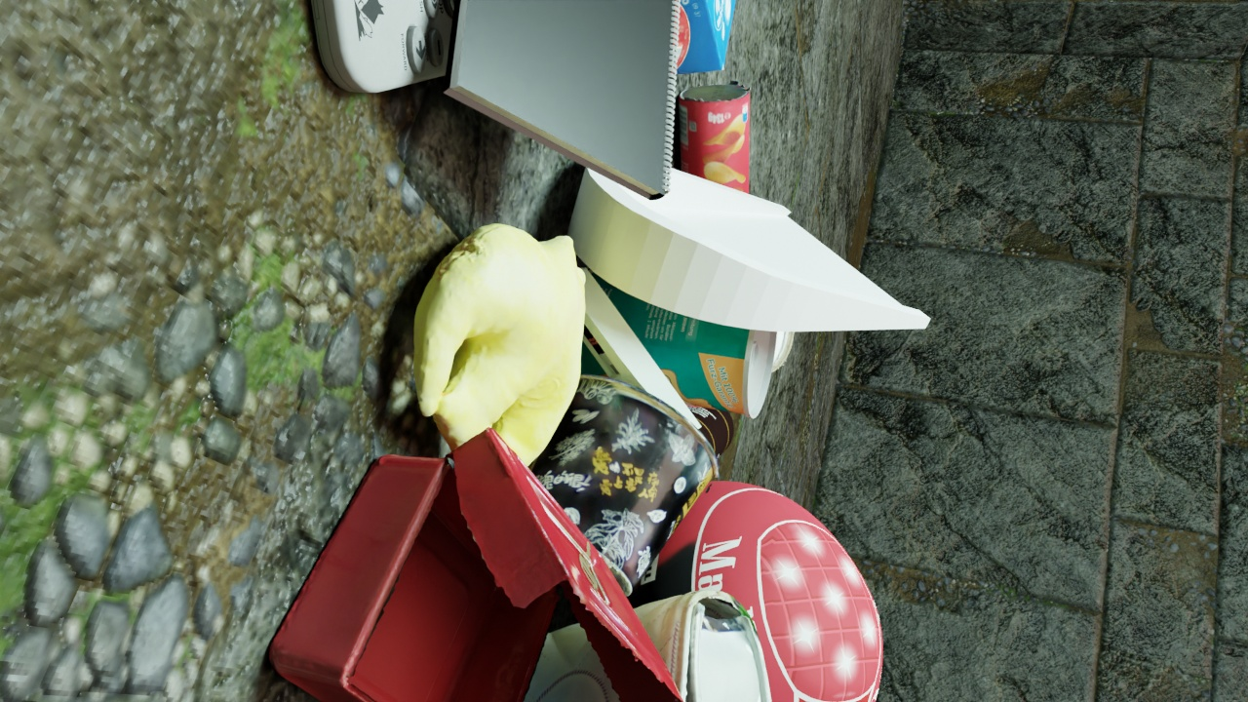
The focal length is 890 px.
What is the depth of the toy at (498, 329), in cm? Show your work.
Edge pixels: (523, 230), (524, 465)
True size ≈ 14.0 cm
Apparent size = sqrt((524 - 523)^2 + (465 - 230)^2) = 235 px
Depth = focal length * true size / apparent size = 890 * 14.0 / 235 = 53.0 cm
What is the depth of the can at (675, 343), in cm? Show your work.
Edge pixels: (586, 296), (785, 358)
True size ≈ 16.4 cm
Apparent size = sqrt((785 - 586)^2 + (358 - 296)^2) = 208 px
Depth = focal length * true size / apparent size = 890 * 16.4 / 208 = 70.2 cm
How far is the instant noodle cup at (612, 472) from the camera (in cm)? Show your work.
Edge pixels: (668, 405), (580, 532)
True size ≈ 10.9 cm
Apparent size = sqrt((668 - 580)^2 + (532 - 405)^2) = 155 px
Depth = focal length * true size / apparent size = 890 * 10.9 / 155 = 62.6 cm
